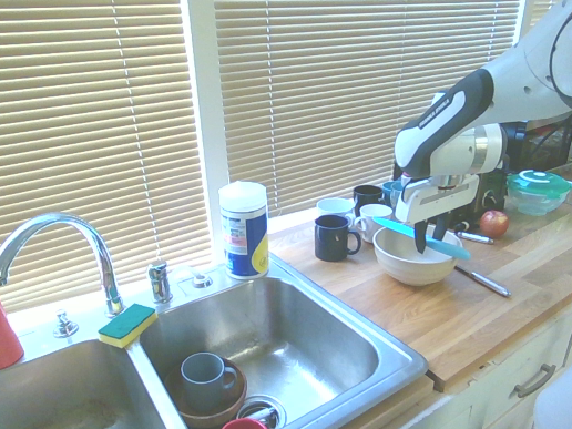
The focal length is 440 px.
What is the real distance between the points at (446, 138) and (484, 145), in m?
0.12
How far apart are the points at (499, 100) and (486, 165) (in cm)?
20.4
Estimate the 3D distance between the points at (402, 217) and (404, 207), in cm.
2.1
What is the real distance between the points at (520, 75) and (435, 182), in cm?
34.7
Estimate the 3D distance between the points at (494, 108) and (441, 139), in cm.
9.7
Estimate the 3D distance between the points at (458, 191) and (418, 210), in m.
0.11
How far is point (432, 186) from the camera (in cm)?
86.0
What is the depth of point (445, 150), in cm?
71.4
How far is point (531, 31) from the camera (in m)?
0.50
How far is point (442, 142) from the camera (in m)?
0.66
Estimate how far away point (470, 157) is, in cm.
71.9
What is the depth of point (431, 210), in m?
0.89
